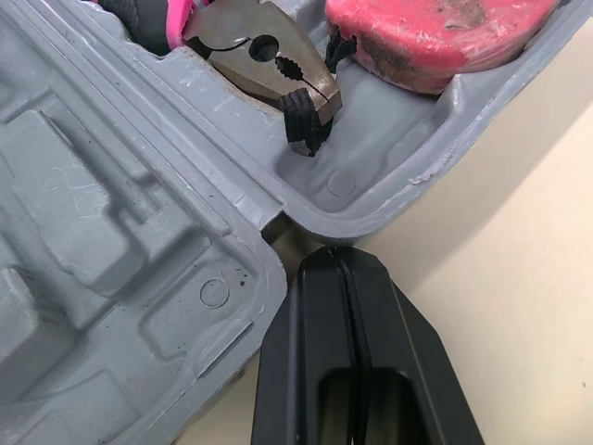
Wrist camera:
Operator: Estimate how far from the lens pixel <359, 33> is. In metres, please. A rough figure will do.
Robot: About 0.11 metres.
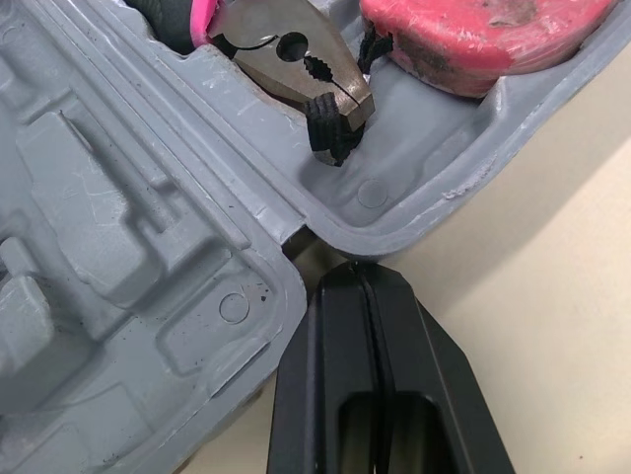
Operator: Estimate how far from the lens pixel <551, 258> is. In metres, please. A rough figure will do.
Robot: About 0.10 metres.
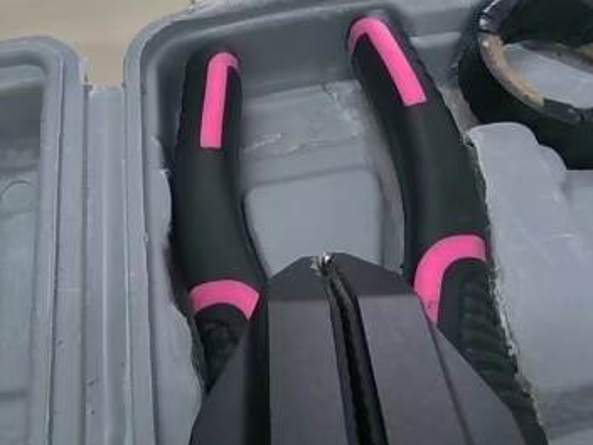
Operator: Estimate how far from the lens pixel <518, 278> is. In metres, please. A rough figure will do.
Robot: About 0.11 metres.
